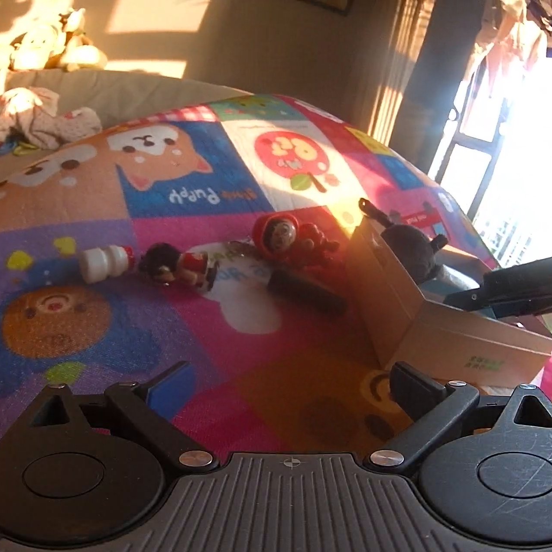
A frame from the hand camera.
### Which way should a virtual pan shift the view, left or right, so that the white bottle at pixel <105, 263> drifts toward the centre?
Left

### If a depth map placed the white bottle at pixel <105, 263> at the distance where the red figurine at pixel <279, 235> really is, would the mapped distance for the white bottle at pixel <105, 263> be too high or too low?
Too high

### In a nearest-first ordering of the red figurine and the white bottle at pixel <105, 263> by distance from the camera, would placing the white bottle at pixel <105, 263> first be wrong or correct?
Correct

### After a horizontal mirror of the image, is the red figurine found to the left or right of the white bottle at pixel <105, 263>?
Left

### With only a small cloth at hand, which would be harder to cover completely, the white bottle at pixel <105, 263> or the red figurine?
The red figurine

